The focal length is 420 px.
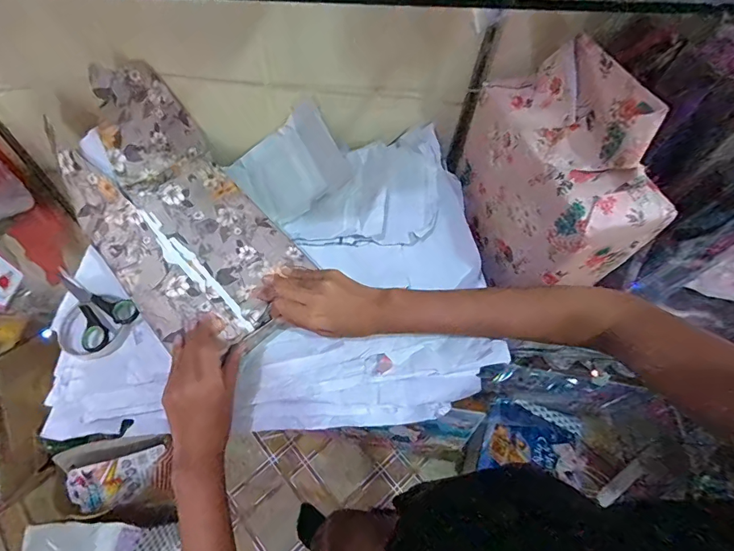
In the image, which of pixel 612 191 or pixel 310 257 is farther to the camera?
pixel 310 257

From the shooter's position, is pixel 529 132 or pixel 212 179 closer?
pixel 529 132

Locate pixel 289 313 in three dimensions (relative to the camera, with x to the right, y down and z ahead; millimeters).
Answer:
(-84, 41, 448)

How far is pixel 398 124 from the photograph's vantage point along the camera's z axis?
59.4 centimetres

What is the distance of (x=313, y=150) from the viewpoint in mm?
572

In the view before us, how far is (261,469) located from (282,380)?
0.96 m

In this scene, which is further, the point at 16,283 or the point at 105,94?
the point at 16,283

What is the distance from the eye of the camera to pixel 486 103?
1.555 feet

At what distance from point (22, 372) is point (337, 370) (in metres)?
0.83

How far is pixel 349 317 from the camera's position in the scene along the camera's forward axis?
453 millimetres

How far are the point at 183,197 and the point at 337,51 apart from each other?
0.845 feet

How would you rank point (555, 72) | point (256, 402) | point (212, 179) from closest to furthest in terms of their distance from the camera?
point (555, 72)
point (256, 402)
point (212, 179)

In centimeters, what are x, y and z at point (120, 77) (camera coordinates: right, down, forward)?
(-27.5, -22.0, 45.1)

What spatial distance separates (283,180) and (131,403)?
34.4cm

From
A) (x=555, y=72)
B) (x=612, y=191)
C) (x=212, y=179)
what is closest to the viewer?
(x=612, y=191)

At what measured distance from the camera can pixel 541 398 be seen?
1380 millimetres

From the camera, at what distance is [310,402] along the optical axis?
47.6 cm

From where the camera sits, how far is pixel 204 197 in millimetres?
523

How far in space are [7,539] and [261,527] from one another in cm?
72.6

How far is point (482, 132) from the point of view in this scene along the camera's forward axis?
49.1 cm

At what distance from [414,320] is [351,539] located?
108.8cm

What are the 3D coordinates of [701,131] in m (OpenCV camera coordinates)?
(0.280, -0.121, 0.379)

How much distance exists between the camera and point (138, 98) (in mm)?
475
